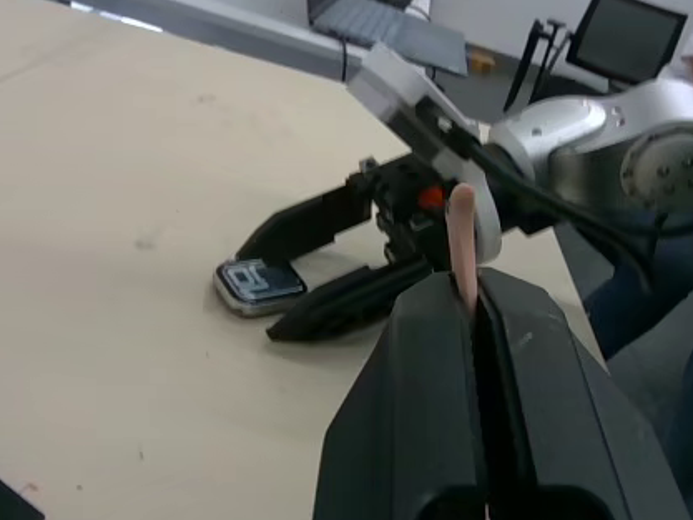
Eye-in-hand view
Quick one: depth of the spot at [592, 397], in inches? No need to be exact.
3
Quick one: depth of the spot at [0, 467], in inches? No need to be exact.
9
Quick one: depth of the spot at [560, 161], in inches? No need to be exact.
11
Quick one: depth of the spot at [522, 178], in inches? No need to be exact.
11
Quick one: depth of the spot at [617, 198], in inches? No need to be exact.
12
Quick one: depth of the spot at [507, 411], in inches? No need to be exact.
3
